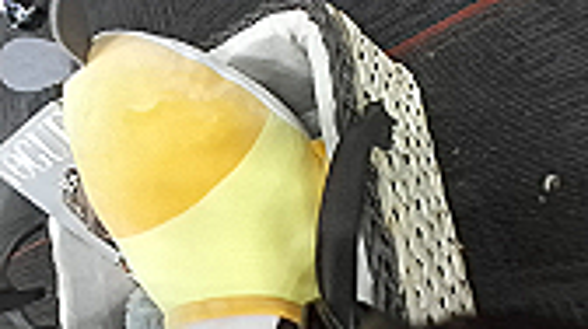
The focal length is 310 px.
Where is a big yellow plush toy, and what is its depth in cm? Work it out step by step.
Pixel: (201, 166)
Edge pixels: (113, 231), (288, 122)
Size in the image = √((288 - 113)² + (231 - 122)²) = 206 px
True size ≈ 11.7 cm
Distance = focal length × true size / size in the image = 310 × 11.7 / 206 = 17.6 cm
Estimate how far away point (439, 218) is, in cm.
23.7
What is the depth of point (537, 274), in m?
0.24
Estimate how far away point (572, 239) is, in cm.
23.0
